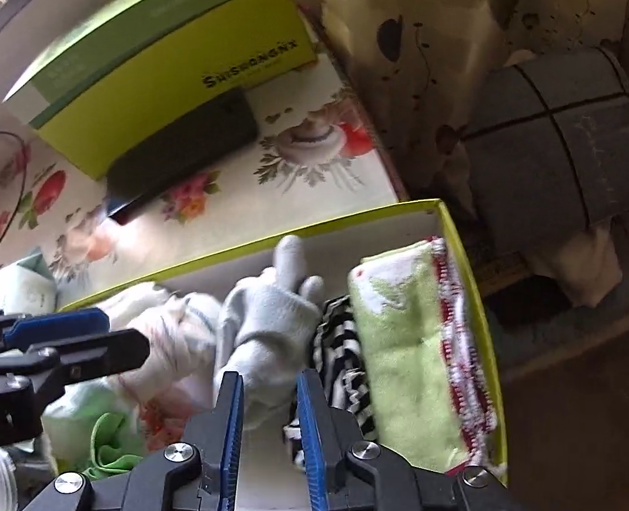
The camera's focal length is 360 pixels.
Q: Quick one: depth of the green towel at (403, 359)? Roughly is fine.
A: 157 mm
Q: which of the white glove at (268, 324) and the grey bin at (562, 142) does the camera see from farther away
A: The grey bin
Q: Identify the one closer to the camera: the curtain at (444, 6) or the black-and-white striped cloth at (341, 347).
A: The black-and-white striped cloth
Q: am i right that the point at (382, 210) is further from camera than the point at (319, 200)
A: No
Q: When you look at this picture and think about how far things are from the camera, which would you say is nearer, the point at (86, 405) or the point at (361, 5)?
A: The point at (86, 405)
